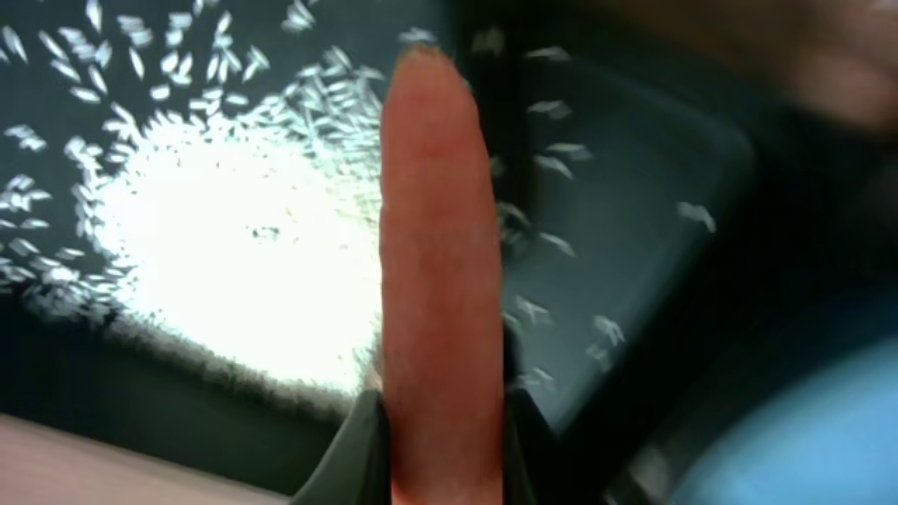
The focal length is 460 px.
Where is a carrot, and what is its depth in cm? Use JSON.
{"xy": [441, 264], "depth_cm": 8.4}
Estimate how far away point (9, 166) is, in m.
0.157
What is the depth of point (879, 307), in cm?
16.0
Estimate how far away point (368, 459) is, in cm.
6.5
